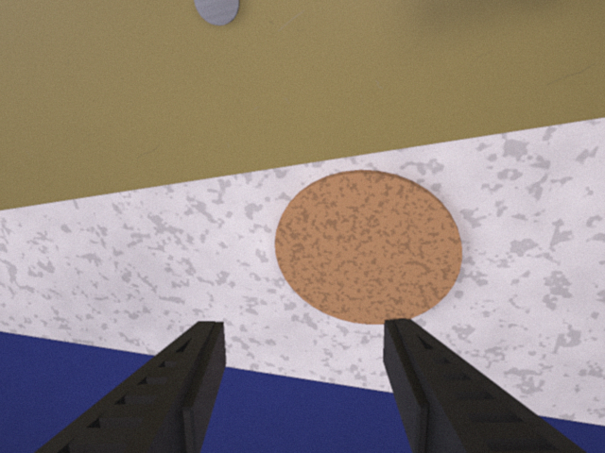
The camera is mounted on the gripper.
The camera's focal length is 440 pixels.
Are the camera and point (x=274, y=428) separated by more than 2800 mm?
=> no
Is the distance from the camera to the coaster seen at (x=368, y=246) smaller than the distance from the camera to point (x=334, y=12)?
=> no
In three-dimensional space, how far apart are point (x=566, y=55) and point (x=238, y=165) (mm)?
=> 145
